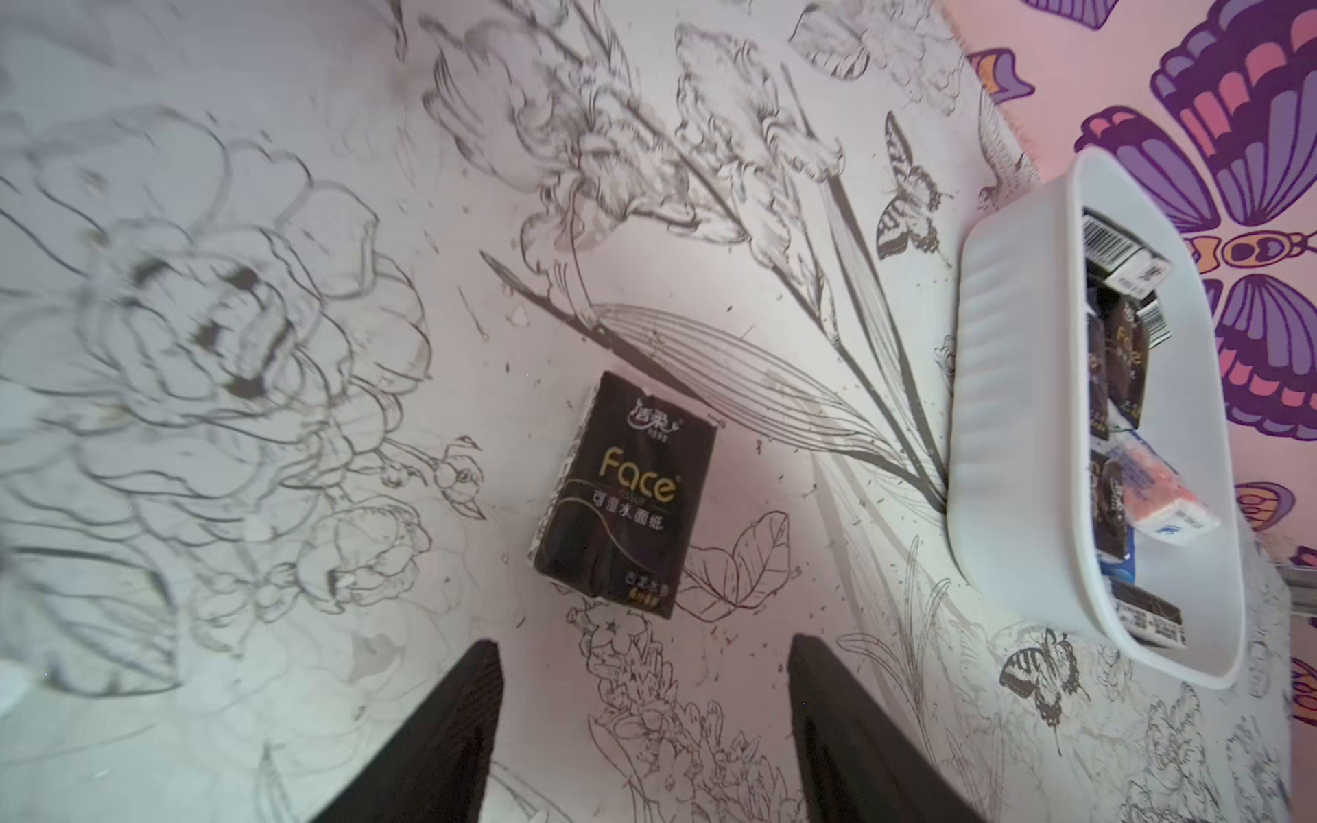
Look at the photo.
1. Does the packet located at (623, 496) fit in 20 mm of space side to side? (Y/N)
N.
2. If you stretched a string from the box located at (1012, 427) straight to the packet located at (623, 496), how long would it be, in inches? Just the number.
7.8
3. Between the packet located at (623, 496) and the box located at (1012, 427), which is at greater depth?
box
